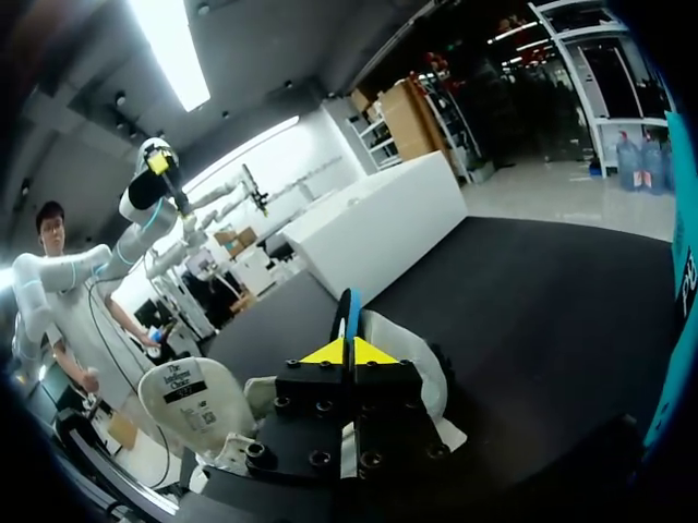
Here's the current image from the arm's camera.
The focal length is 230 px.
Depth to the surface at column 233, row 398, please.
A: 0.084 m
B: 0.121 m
B

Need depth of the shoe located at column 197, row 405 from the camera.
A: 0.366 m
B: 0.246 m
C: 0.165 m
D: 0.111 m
D

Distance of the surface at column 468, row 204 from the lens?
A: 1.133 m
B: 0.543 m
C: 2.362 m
C

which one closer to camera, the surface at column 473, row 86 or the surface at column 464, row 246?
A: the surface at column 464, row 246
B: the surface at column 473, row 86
A

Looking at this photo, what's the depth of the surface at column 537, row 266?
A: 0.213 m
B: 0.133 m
A

